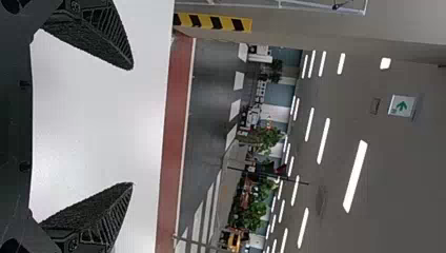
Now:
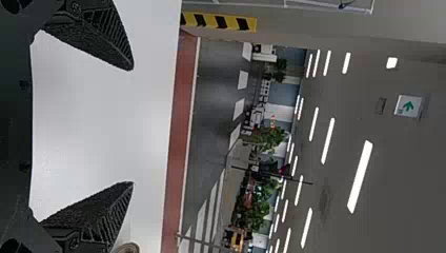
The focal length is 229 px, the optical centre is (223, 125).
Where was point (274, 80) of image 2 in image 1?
[269, 81]
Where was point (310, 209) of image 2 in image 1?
[307, 209]
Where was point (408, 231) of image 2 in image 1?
[402, 229]
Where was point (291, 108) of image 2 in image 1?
[287, 108]
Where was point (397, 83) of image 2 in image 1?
[391, 84]
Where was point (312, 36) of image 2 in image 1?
[308, 36]
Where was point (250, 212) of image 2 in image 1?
[247, 213]
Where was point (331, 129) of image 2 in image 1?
[327, 129]
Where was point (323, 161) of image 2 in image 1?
[319, 161]
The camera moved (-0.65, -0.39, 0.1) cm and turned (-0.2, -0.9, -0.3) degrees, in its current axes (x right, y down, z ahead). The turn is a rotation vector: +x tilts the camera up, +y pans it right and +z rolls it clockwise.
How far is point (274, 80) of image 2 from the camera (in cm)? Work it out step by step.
Same point in image 1: (269, 81)
Lens distortion: small
Without the rotation = (269, 81) rotated by (0.2, 0.9, 0.3) degrees = (273, 80)
Shift in x = 273 - 274 = -1 px, too small to triangulate
Depth by eye ≈ 1332.2 cm
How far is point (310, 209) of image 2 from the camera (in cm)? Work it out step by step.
Same point in image 1: (307, 209)
Lens distortion: small
Without the rotation = (307, 209) rotated by (0.2, 0.9, 0.3) degrees = (311, 209)
Shift in x = 311 - 310 = 1 px, too small to triangulate
Depth by eye ≈ 652.3 cm
